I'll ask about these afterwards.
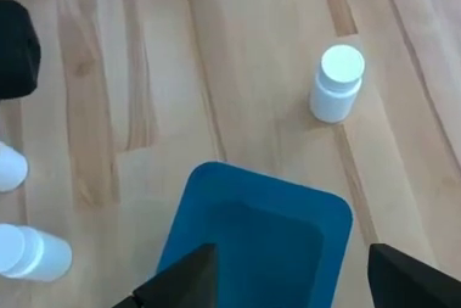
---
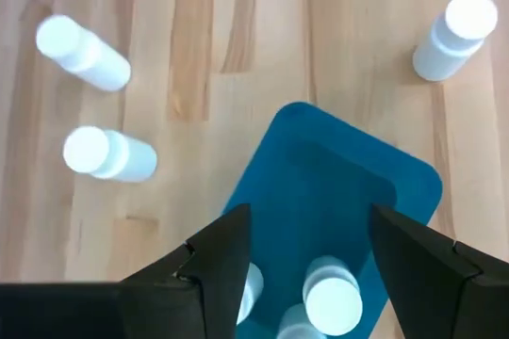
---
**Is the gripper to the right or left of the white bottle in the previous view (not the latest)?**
Left.

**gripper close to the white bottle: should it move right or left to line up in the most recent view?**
Left.

